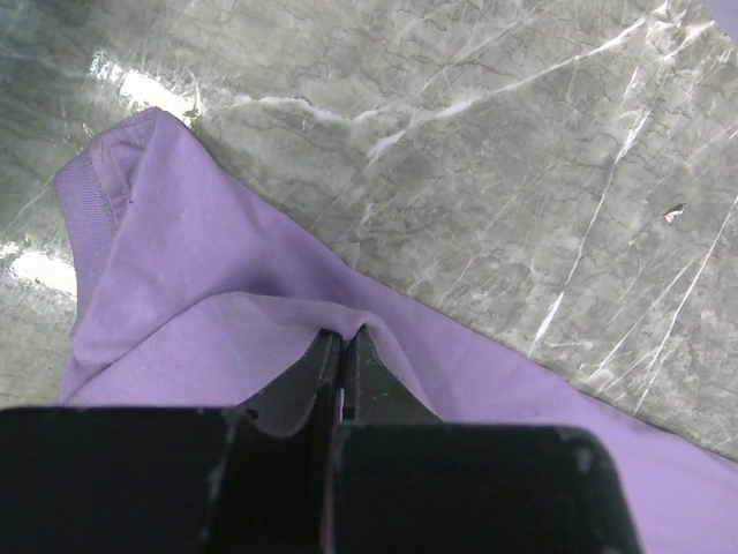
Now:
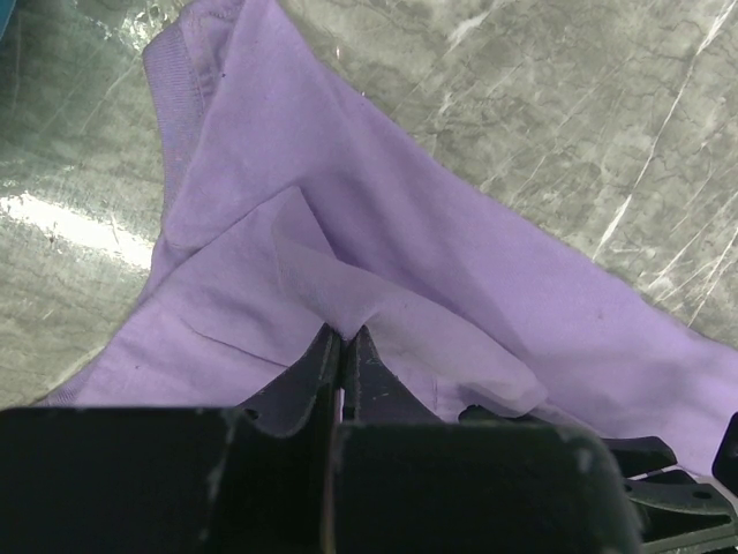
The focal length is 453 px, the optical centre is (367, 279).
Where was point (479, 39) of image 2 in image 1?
[397, 155]
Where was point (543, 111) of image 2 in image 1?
[467, 217]
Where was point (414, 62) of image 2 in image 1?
[333, 177]
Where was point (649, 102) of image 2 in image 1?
[573, 206]
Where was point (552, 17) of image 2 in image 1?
[470, 133]
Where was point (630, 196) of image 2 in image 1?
[562, 293]
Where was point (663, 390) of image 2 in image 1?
hidden
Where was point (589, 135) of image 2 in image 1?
[516, 238]
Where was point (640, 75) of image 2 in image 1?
[562, 182]
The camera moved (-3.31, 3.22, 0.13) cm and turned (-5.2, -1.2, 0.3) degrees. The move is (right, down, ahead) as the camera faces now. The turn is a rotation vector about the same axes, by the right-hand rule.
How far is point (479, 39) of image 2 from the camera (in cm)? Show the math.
Match in image 1: (397, 155)
Lens distortion: small
With the camera's turn undone = (397, 155) rotated by (5.2, 1.2, -0.3) degrees = (407, 109)
Shift in x = 407 − 479 = -72 px
Pixels from centre = 407 − 367 = 40 px
Depth = (focal length × move right − pixels from centre × move ahead) / shift = (453 × (-3.31) − 40 × 0.13) / (-72) = (-1499.43 − 5.2) / (-72) = -1504.63 / (-72) = 20.9 cm
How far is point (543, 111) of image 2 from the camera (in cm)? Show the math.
Match in image 1: (467, 217)
Lens distortion: small
With the camera's turn undone = (467, 217) rotated by (5.2, 1.2, -0.3) degrees = (478, 173)
Shift in x = 478 − 543 = -65 px
Pixels from centre = 478 − 367 = 111 px
Depth = (focal length × move right − pixels from centre × move ahead) / shift = (453 × (-3.31) − 111 × 0.13) / (-65) = (-1499.43 − 14.43) / (-65) = -1513.86 / (-65) = 23.3 cm
